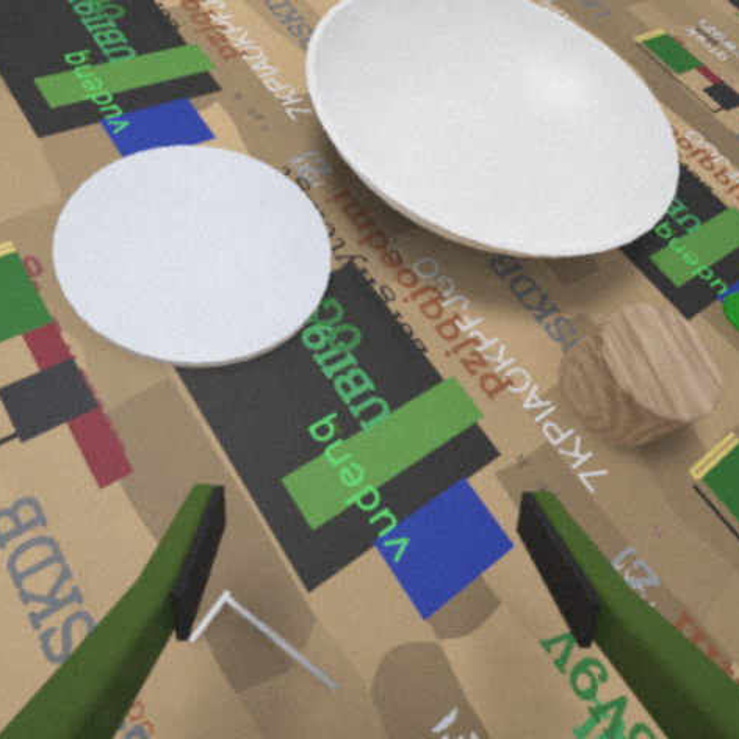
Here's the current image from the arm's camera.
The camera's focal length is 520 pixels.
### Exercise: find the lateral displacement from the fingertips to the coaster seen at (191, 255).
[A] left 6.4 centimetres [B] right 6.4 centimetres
A

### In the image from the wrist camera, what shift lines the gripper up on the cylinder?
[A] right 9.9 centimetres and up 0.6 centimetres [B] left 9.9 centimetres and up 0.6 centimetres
A

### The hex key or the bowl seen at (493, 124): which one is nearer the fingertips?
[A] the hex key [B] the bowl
A

